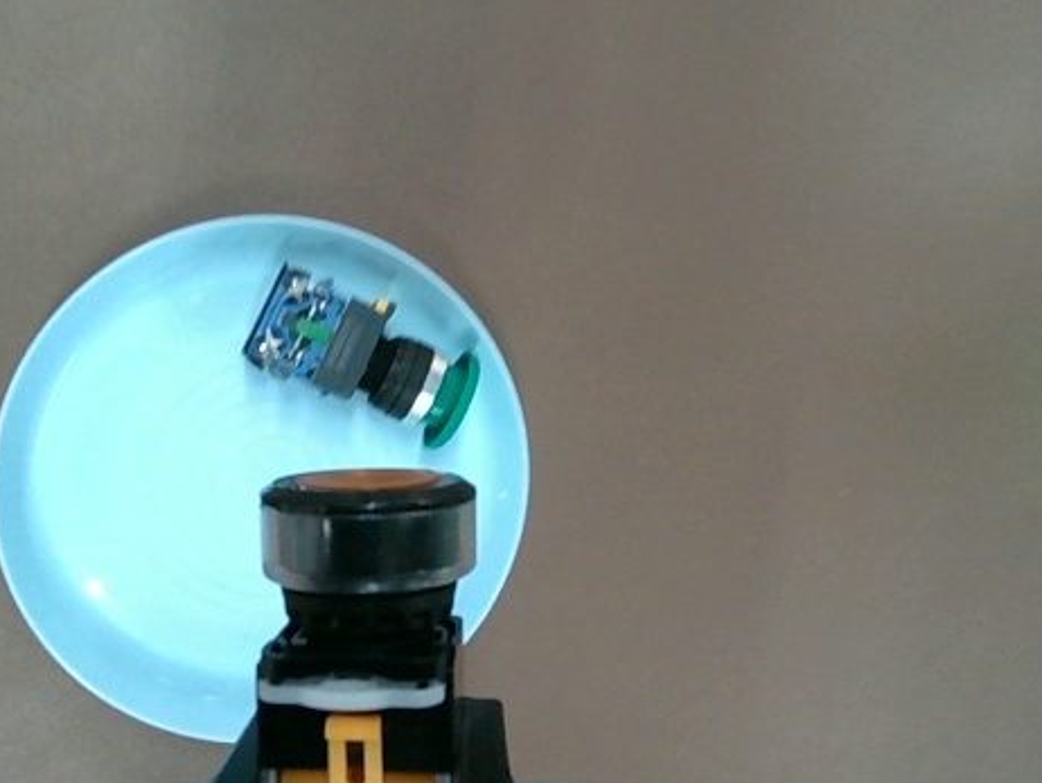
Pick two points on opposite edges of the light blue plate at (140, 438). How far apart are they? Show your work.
Real span: about 18.0 cm
Edge pixels: (6, 572), (499, 354)
Span in pixels = sqrt((499 - 6)^2 + (572 - 354)^2) = 539 px
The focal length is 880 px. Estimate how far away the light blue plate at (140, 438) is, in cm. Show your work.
Depth = focal length * real span / span in pixels = 880 * 18.0 / 539 = 29.4 cm
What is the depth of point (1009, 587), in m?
0.415
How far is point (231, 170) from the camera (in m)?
0.303
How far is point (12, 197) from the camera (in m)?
0.285
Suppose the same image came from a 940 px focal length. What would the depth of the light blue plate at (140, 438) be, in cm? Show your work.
Depth = focal length * real span / span in pixels = 940 * 18.0 / 539 = 31.4 cm
